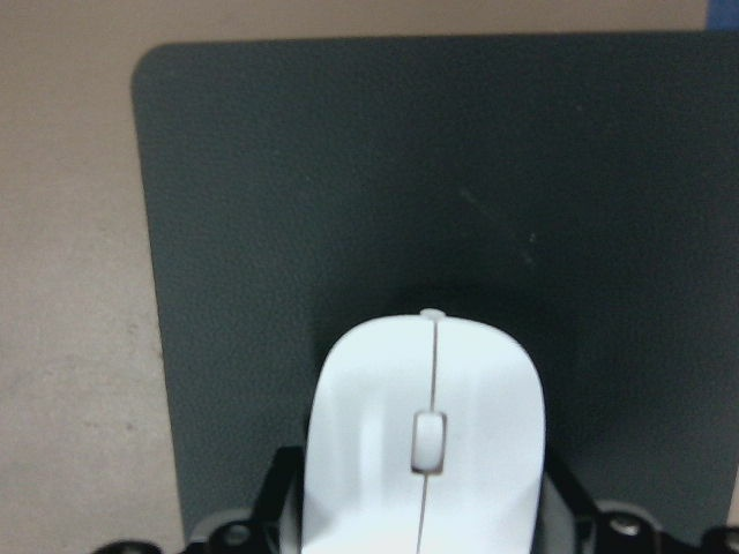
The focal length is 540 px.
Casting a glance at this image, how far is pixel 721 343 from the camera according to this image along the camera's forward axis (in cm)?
14.8

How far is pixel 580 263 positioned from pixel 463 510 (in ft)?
0.232

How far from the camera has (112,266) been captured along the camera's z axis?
14.6cm

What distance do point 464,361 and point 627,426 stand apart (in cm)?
5.9

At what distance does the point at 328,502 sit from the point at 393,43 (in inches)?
4.55

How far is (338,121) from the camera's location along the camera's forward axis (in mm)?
136

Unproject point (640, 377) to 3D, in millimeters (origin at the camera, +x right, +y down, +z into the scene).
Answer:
(75, 28, 151)

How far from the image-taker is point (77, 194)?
0.142m

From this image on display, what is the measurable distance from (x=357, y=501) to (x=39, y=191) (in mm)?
116

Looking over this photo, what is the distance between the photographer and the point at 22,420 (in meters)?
0.158

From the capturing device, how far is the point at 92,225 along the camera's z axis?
0.144m

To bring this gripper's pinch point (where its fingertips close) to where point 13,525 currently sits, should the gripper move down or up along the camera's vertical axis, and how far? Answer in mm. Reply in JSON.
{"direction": "down", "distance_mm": 20}

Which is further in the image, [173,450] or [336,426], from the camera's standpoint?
[173,450]

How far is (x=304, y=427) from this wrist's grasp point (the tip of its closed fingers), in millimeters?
35

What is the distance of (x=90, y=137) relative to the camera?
0.139 m

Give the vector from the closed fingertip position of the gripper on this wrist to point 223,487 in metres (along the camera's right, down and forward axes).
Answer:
(-0.056, 0.006, 0.001)

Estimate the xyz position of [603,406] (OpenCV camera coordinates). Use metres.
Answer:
(0.066, 0.037, 0.153)

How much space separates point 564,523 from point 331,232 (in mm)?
90

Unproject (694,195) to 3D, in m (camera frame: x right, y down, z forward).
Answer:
(0.084, -0.021, 0.139)

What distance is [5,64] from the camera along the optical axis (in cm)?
13.5

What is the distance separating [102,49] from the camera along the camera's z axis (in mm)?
133

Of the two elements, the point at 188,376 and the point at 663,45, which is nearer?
the point at 663,45

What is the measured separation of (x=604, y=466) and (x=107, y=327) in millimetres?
148

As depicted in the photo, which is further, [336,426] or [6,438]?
[6,438]

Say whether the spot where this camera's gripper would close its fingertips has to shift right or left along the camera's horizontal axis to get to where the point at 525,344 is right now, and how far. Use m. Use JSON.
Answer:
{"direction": "right", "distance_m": 0.031}
